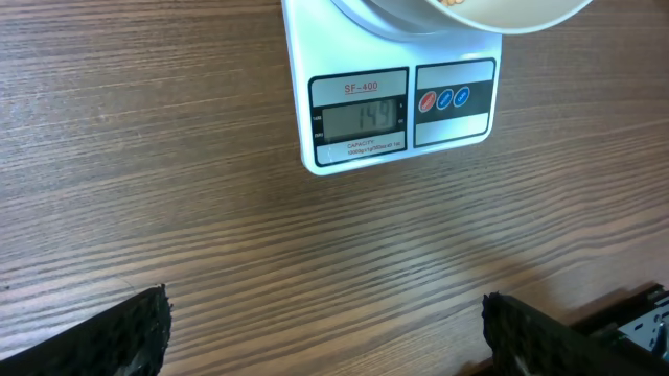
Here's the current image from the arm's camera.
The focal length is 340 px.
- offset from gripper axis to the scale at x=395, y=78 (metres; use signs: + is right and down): (0.04, -0.04)
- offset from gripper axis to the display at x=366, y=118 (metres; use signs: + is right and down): (0.02, -0.02)
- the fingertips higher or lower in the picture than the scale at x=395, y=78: lower
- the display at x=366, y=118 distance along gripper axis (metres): 0.14
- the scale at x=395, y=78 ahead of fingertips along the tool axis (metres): 0.15
